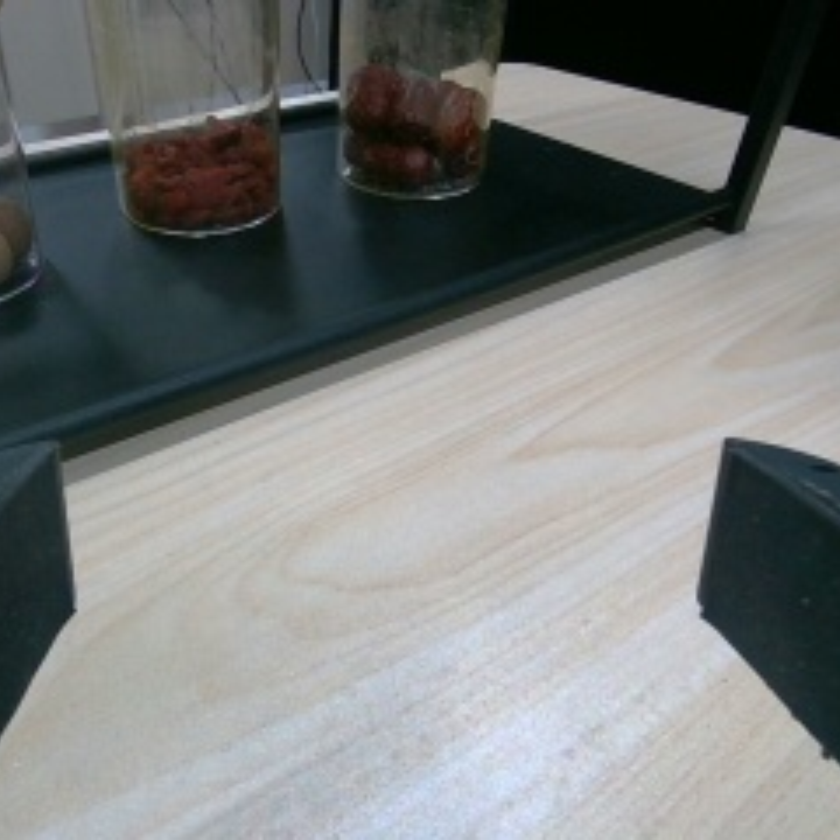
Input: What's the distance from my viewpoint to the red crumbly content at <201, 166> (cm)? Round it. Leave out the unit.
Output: 27
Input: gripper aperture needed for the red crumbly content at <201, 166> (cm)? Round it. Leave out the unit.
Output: 4
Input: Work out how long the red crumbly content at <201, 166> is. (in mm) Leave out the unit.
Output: 58
